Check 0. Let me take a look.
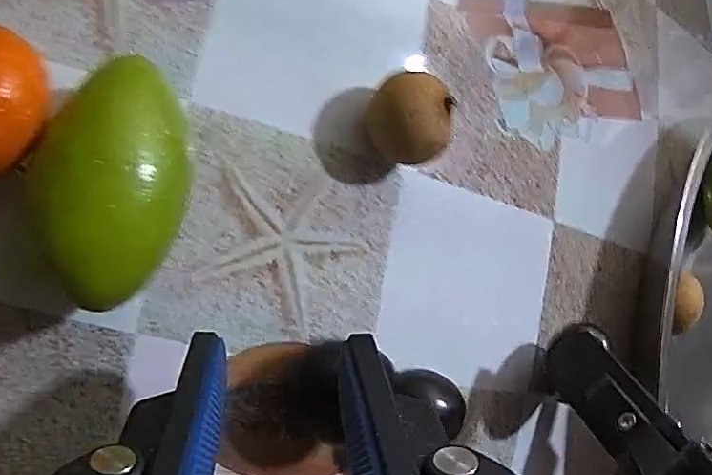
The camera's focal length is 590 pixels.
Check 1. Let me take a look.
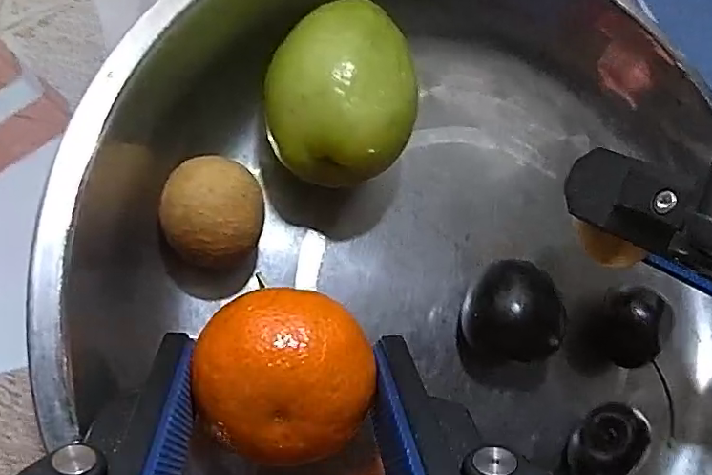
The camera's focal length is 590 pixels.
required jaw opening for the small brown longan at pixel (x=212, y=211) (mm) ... 24
